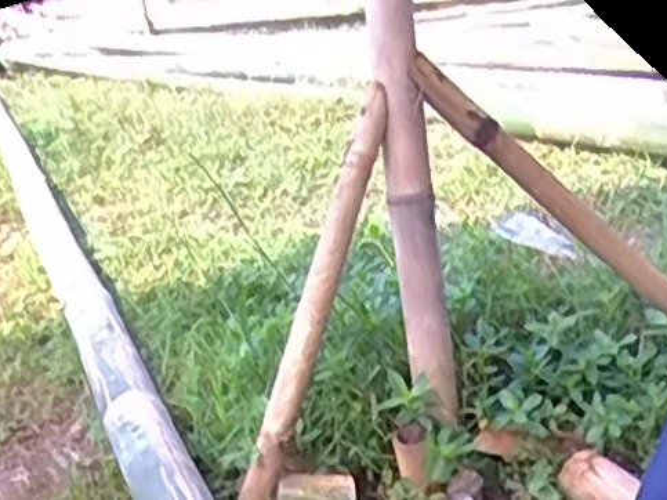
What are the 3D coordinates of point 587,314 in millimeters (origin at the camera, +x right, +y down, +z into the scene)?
(341, 86, 1253)

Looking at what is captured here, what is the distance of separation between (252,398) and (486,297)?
0.37 meters

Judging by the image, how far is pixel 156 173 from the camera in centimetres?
209.9

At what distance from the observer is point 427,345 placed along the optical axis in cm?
115.0

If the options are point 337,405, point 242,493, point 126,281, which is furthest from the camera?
point 126,281

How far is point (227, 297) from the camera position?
1.40 m

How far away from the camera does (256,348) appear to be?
4.128ft

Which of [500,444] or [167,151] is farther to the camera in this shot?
[167,151]

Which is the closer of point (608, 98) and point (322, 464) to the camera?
point (322, 464)

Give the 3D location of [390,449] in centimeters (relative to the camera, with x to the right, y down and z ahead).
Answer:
(7.2, 25.2, 118.2)

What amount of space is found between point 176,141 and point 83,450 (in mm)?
1217

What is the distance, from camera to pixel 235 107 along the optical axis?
259.1cm

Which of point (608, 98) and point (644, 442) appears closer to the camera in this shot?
point (644, 442)

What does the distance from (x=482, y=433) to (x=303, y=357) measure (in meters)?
0.25

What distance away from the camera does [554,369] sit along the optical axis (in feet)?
3.96

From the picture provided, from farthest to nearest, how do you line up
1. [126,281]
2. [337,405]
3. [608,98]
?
[608,98]
[126,281]
[337,405]

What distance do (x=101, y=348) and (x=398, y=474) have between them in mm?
453

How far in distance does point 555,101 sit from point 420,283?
1185 millimetres

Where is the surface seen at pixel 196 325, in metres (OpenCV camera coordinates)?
(-0.207, 0.114, 1.414)

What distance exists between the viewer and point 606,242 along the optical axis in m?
1.16

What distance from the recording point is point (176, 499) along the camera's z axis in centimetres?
101.3

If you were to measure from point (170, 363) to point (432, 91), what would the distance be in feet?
1.80

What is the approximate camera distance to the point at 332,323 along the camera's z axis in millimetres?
1169
